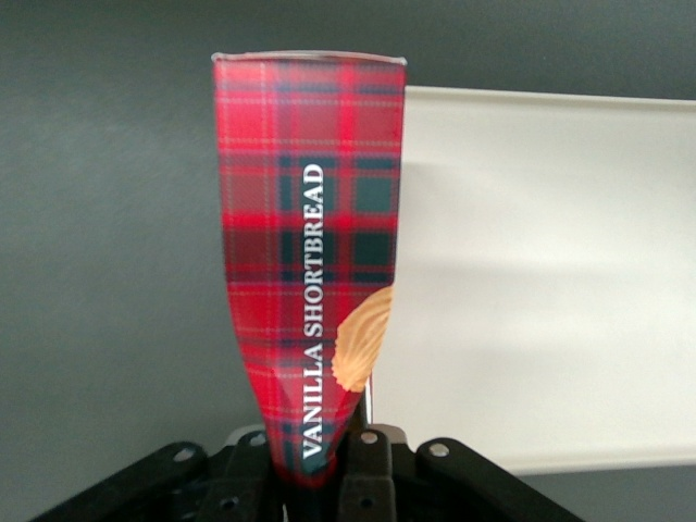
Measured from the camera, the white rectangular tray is 30 cm away.
